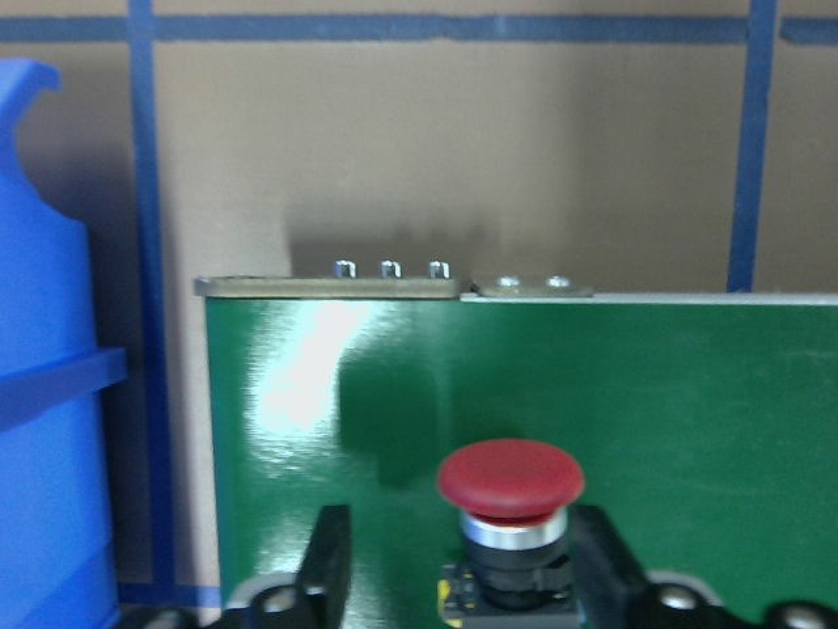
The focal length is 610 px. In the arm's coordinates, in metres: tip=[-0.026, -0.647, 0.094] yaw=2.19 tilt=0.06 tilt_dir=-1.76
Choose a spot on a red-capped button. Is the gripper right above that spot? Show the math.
Red-capped button: pixel (499, 478)
Where the gripper would land: (468, 522)
Gap right in the picture ~ 0.008 m
Gap up in the picture ~ 0.011 m
Picture right, in the arm's axes = (cos(yaw), sin(yaw)) = (cos(2.19), sin(2.19)) = (-0.580, 0.814)
Picture up, in the arm's axes = (-sin(yaw), cos(yaw)) = (-0.814, -0.580)
Move = gap right * picture right + gap up * picture up = 0.008 * (-0.580, 0.814) + 0.011 * (-0.814, -0.580) = (-0.014, 0.000) m
New position = tip + move = (-0.026, -0.647) + (-0.014, 0.000) = (-0.040, -0.647) m
Length of the move = sqrt((-0.014)**2 + 0.000**2) = 0.014 m
Lined up (within 0.02 m)? 0.014 < 0.02, so yes
